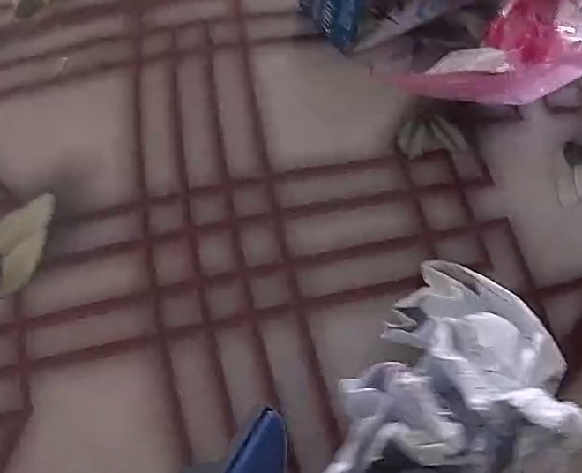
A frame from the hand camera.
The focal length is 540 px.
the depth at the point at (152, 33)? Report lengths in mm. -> 213mm
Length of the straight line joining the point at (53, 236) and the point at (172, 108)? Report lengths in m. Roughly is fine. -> 0.06m
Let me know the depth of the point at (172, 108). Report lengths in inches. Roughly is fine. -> 8in
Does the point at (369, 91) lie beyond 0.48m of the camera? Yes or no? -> no
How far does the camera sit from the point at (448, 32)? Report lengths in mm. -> 222mm
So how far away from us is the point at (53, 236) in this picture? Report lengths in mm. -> 172mm
